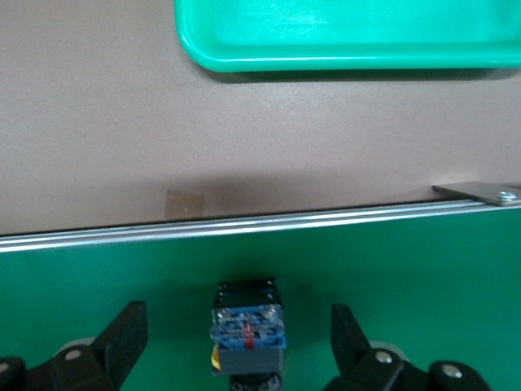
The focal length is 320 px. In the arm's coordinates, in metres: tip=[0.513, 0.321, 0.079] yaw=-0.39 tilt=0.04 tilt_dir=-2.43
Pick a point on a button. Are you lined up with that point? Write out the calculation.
Button: pixel (247, 322)
Spot straight below the gripper: (241, 311)
Error right in the image ≈ 0.004 m
Error up in the image ≈ 0.001 m
Image right, in the arm's axes = (cos(yaw), sin(yaw)) = (cos(-0.39), sin(-0.39)) = (0.925, -0.380)
Image up, in the arm's axes = (-sin(yaw), cos(yaw)) = (0.380, 0.925)
Move = error right × image right + error up × image up = 0.004 × (0.925, -0.380) + 0.001 × (0.380, 0.925) = (0.004, -0.001) m
New position = tip + move = (0.513, 0.321) + (0.004, -0.001) = (0.517, 0.320) m
Distance to move = √(0.004² + (-0.001)²) = 0.004 m
Lined up (within 0.02 m)? 0.004 < 0.02, so yes
